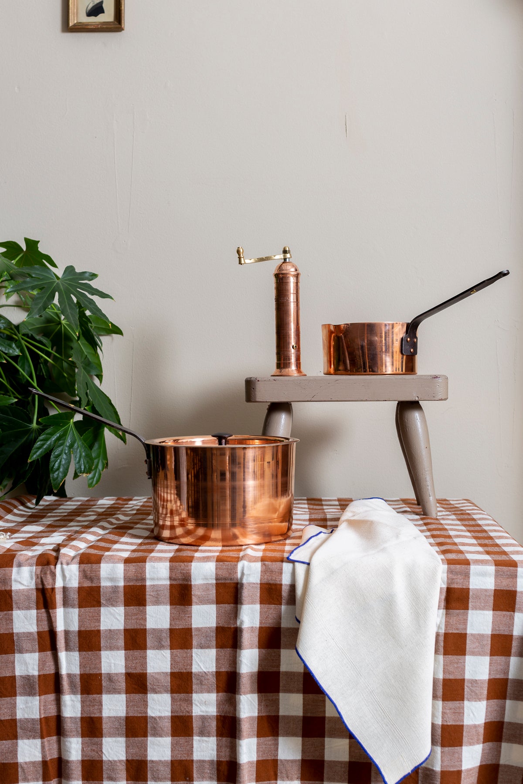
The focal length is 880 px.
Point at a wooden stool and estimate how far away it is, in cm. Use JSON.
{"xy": [360, 393], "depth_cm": 143.1}
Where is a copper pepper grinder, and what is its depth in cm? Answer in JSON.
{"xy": [284, 311], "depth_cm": 151.8}
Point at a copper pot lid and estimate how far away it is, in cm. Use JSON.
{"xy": [221, 441], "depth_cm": 135.5}
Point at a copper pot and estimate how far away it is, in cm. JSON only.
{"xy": [216, 485], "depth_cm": 125.2}
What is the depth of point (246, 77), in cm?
172.0
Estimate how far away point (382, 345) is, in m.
1.459
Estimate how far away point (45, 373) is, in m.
1.679
